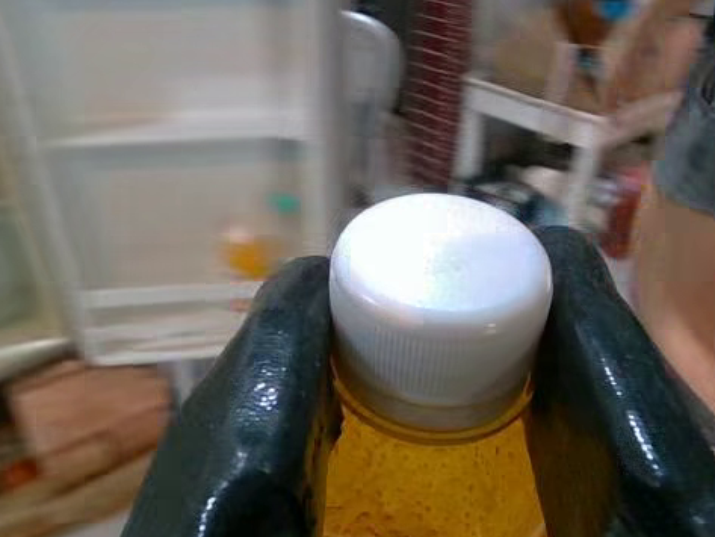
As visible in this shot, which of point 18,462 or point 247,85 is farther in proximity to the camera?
point 18,462

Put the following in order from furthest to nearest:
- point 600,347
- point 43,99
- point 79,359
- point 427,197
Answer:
point 79,359 > point 43,99 > point 427,197 > point 600,347

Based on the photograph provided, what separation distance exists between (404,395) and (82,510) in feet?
3.571

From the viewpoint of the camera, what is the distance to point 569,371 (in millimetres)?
69

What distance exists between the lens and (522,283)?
0.073 m

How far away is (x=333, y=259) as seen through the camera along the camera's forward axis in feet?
0.263

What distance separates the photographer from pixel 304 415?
0.063 m

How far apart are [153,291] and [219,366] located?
2.824 feet

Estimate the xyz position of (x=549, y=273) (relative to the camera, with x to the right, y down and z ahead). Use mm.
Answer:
(24, 1, 76)

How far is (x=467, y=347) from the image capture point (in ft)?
0.227

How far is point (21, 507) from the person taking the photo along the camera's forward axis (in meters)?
1.032

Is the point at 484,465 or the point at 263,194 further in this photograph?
the point at 263,194

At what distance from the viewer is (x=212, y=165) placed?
2.748 ft

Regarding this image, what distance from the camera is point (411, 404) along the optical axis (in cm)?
7.5

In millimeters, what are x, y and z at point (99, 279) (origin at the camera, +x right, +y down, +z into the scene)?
(-364, 14, 874)

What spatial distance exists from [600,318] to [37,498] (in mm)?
1186

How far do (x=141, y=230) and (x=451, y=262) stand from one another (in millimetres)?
857

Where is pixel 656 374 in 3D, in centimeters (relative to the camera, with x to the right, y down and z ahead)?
(3.1, 1.1, 6.3)

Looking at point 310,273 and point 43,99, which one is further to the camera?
point 43,99

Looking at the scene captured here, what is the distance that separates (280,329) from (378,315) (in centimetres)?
1.1

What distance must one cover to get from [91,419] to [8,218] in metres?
0.341

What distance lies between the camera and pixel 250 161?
2.758 feet

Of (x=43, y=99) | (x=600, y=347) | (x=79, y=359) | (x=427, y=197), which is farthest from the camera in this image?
(x=79, y=359)
